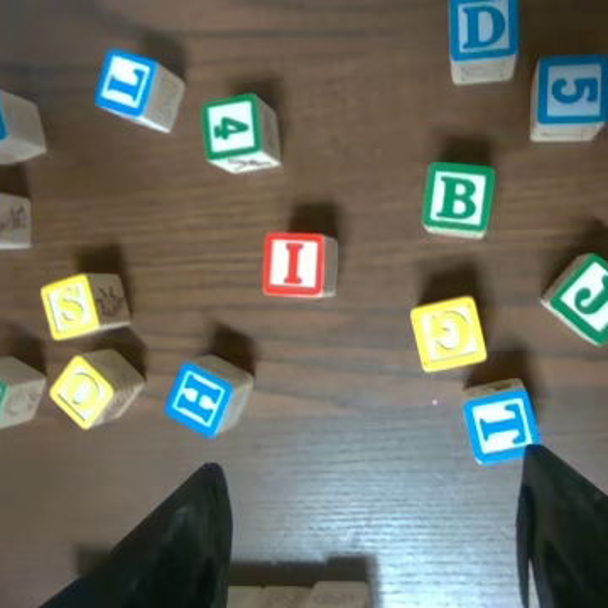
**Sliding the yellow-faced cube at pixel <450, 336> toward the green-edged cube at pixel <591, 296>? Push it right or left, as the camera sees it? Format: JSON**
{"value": "right"}

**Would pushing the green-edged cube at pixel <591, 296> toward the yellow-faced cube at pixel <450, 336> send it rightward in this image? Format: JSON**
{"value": "no"}

